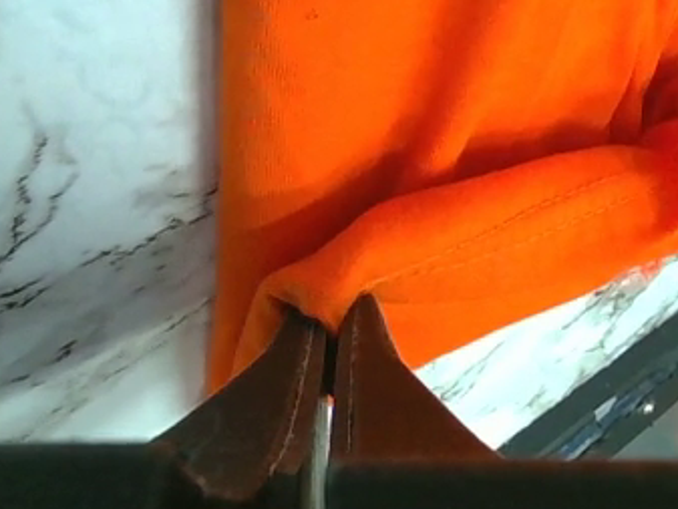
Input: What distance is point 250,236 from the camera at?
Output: Around 14.0 cm.
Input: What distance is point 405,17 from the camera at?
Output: Around 12.9 cm.
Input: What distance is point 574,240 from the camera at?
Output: Around 17.5 cm.
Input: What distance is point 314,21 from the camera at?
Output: Around 11.8 cm.
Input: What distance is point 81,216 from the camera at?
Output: Around 12.2 cm.
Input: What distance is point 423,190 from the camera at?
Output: Around 15.5 cm.
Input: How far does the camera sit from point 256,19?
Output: Around 11.4 cm.
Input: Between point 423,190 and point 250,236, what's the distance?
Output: Around 3.7 cm.
